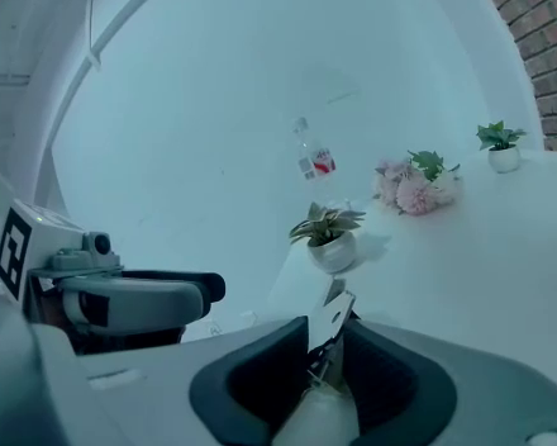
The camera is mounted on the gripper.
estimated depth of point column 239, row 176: 70 cm
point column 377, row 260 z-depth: 20 cm
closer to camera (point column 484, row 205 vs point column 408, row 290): point column 408, row 290
